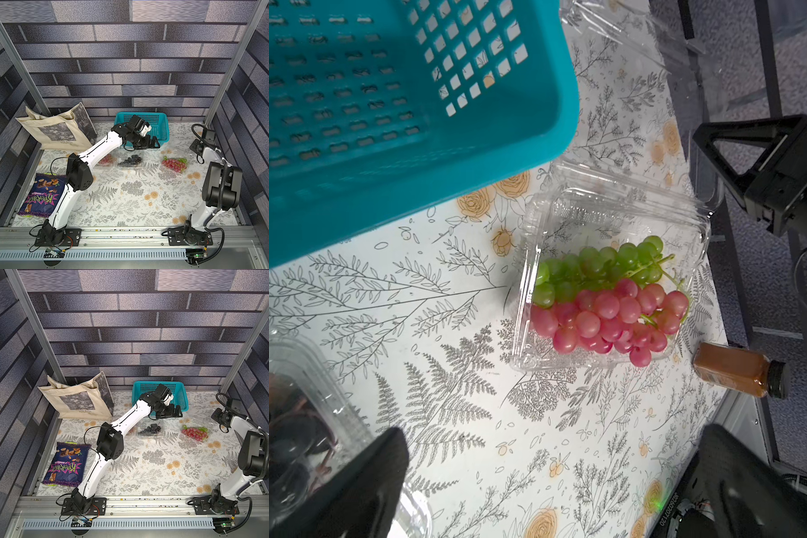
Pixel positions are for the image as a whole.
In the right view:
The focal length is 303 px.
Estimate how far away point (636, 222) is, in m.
0.359
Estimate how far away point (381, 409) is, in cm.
19.8
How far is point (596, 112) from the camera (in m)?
0.317
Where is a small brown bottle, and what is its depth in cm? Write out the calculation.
Location: (738, 370)
Endpoints: (736, 391), (748, 350)
Apparent size = sqrt((748 - 736)^2 + (391 - 350)^2) = 43 px
Actual size: about 5.3 cm
Depth = focal length * actual size / apparent size = 303 * 5.3 / 43 = 37.3 cm
